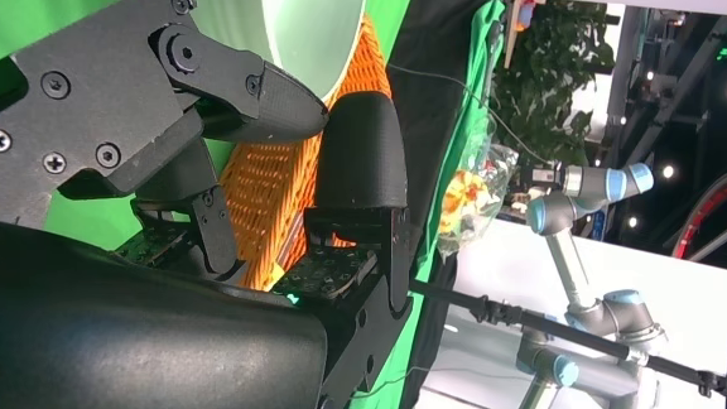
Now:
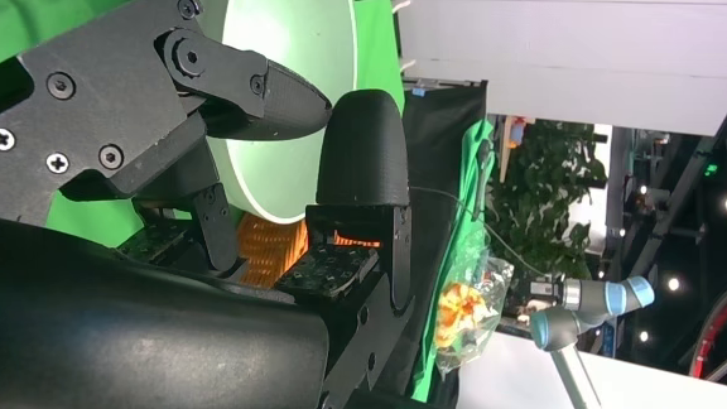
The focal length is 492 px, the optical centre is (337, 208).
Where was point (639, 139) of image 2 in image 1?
[652, 20]
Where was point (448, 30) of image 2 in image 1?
out of view
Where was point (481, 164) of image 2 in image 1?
[490, 48]
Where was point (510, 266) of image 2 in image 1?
[514, 154]
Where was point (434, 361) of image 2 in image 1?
[436, 246]
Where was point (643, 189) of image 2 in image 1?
[649, 75]
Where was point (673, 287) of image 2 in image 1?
[667, 174]
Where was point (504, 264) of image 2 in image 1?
[508, 151]
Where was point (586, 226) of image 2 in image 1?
[588, 114]
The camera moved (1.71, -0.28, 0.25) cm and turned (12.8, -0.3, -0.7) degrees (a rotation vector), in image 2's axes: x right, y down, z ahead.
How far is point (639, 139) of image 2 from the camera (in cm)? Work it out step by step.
In image 1: (652, 20)
Lens distortion: small
Corrected for the turn = (652, 20) rotated by (-12.8, 0.3, 0.7) degrees = (639, 141)
Parallax in y = 141 - 139 = 2 px, too small to triangulate
Estimated depth ≈ 580.1 cm
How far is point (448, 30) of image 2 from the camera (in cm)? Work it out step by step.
In image 1: out of view, so can't triangulate
Estimated depth ≈ 236.0 cm
